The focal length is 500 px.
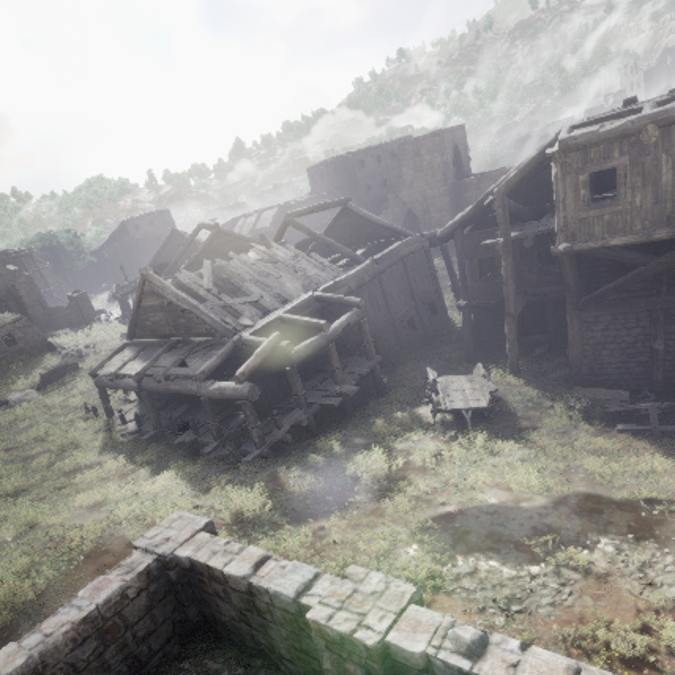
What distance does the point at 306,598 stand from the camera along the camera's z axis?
25.0 feet

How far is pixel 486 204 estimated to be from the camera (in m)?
19.9

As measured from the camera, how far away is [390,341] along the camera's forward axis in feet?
87.4

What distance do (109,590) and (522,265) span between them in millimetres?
19401

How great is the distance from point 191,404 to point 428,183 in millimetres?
34513

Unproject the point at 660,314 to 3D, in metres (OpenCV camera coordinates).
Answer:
(10.68, -0.63, 17.80)

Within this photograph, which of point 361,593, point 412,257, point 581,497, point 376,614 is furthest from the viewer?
point 412,257

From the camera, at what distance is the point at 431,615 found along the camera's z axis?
6852 millimetres

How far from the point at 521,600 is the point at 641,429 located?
826 cm

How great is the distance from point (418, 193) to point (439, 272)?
1090cm

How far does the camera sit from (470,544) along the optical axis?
468 inches

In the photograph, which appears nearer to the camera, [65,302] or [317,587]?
[317,587]

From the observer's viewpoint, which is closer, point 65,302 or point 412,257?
point 412,257

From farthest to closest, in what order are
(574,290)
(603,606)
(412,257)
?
(412,257)
(574,290)
(603,606)

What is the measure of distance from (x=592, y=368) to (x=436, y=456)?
24.7ft

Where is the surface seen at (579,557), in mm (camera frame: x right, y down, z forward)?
(5312, 4880, 10926)

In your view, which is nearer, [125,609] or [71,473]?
[125,609]

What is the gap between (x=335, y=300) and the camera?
21932mm

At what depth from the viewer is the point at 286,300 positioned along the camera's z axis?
892 inches

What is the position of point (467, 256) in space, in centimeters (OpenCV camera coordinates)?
(558, -337, 2306)

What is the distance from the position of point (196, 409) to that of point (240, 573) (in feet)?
48.9

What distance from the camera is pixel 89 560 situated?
41.2 feet

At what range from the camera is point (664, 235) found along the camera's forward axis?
1526 centimetres
